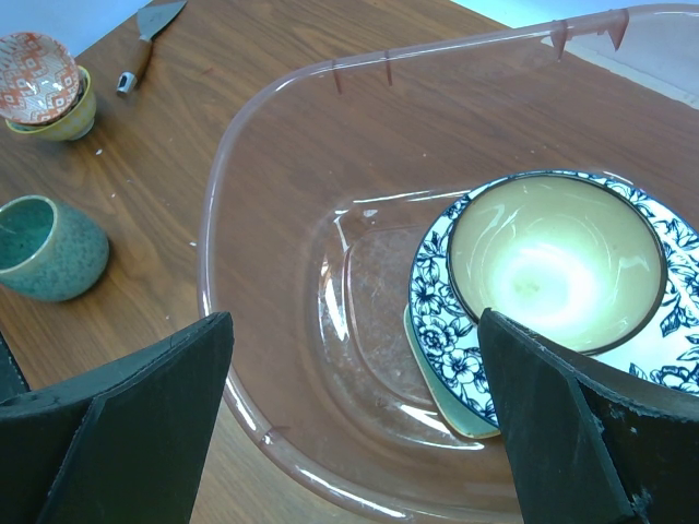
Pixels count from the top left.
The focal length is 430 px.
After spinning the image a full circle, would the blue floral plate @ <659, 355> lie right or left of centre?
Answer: right
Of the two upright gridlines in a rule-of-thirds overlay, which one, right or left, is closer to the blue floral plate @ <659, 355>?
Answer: right
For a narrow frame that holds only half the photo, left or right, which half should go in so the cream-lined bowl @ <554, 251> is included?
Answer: right
